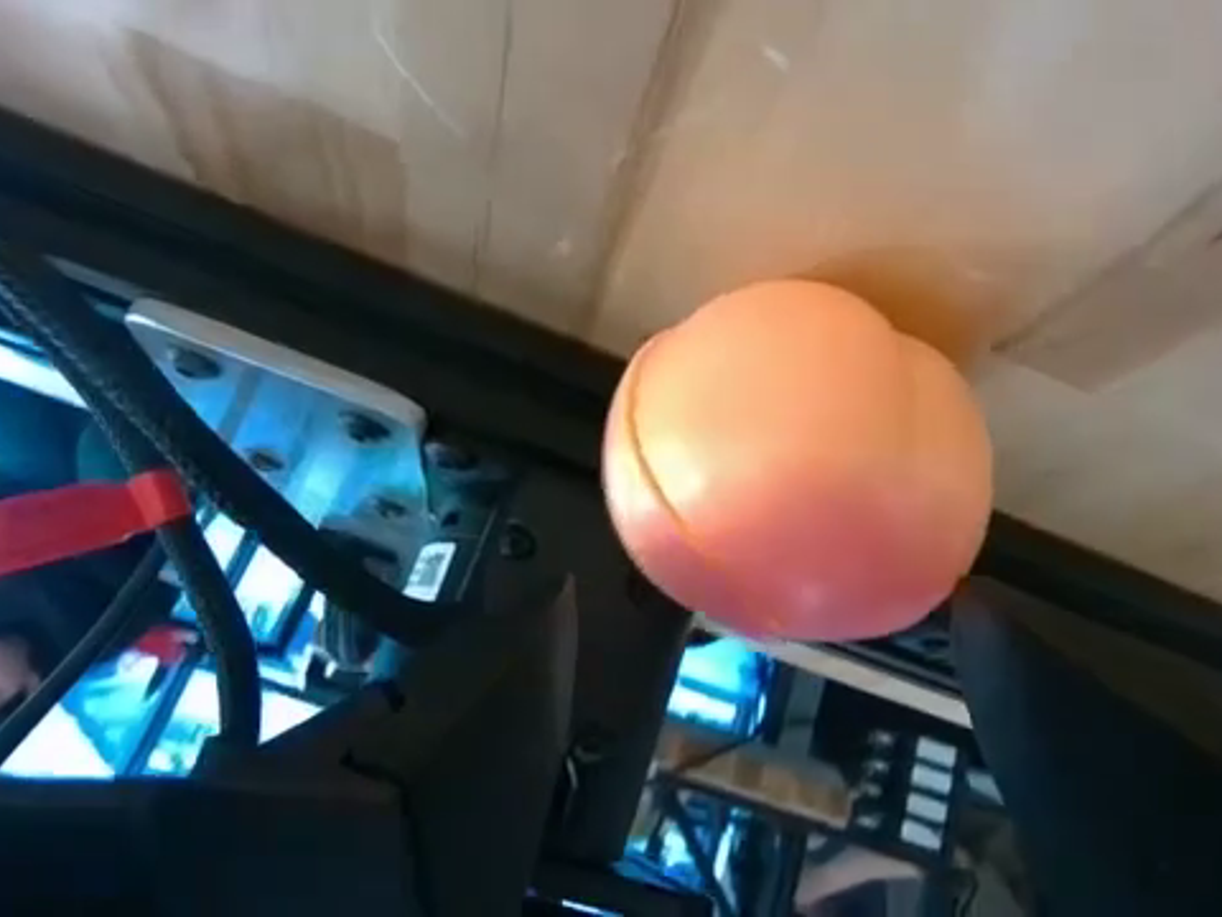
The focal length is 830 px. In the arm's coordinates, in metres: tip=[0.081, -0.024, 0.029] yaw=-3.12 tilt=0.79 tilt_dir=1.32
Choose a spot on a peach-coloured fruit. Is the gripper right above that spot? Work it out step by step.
Peach-coloured fruit: at (800, 459)
Where the gripper would land: (836, 329)
Error right in the image ~ -0.001 m
Error up in the image ~ 0.022 m (as if seen from straight overhead; perspective puts the point's pixel below the landing spot)
Image right, in the arm's axes = (cos(yaw), sin(yaw)) = (cos(-3.12), sin(-3.12)) = (-1.000, -0.022)
Image up, in the arm's axes = (-sin(yaw), cos(yaw)) = (0.022, -1.000)
Move = error right * image right + error up * image up = -0.001 * (-1.000, -0.022) + 0.022 * (0.022, -1.000) = (0.001, -0.022) m
New position = tip + move = (0.081, -0.024) + (0.001, -0.022) = (0.082, -0.046) m
Length of the move = sqrt(0.001**2 + (-0.022)**2) = 0.022 m
Lined up (within 0.02 m)? 0.022 >= 0.02, so no
